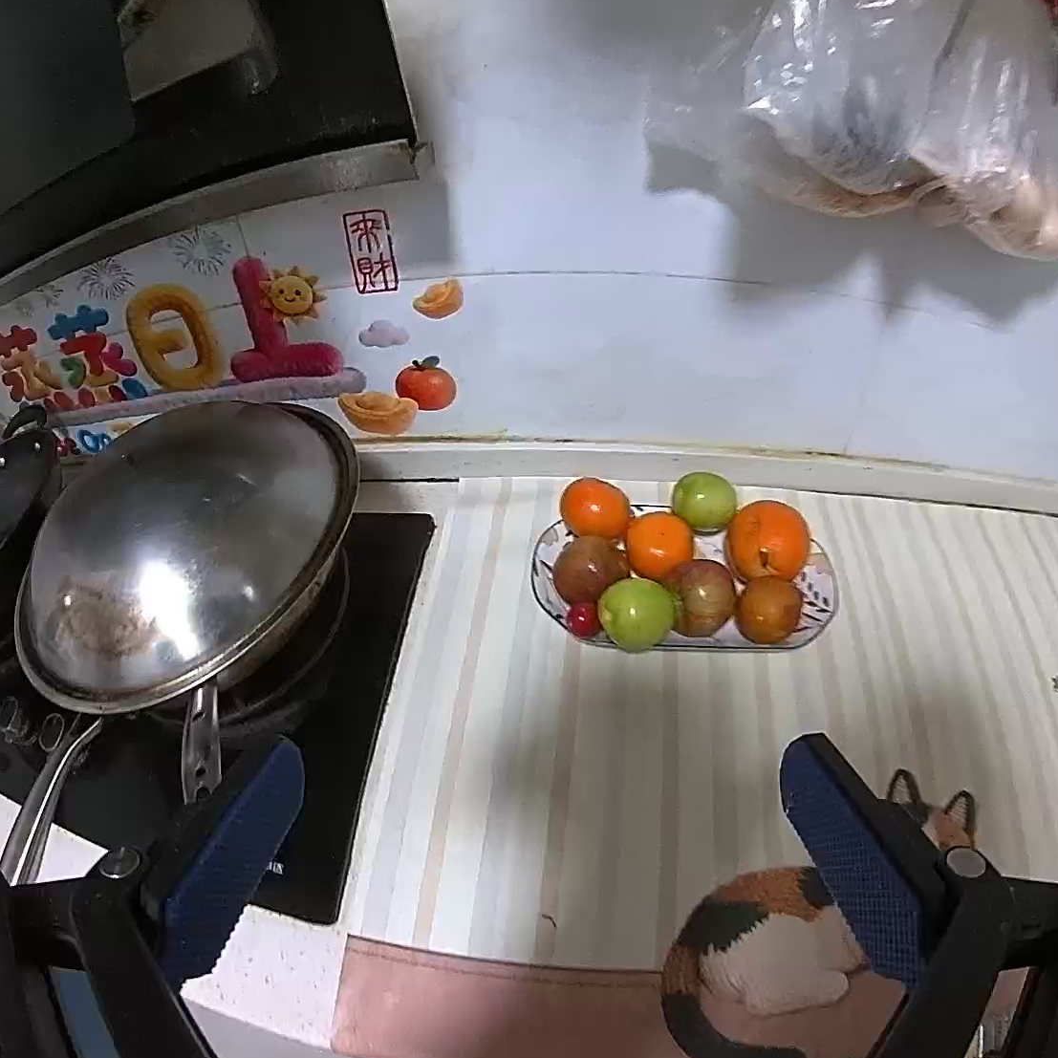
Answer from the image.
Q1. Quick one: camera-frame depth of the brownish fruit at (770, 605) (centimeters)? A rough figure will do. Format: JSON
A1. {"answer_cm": 43}

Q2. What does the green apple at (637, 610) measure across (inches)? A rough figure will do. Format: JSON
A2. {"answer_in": 2}

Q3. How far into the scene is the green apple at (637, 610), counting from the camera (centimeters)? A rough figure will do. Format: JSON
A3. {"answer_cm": 43}

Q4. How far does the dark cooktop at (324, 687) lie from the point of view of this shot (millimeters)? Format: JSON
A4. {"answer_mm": 470}

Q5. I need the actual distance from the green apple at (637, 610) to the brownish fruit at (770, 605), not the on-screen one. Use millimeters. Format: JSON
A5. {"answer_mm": 109}

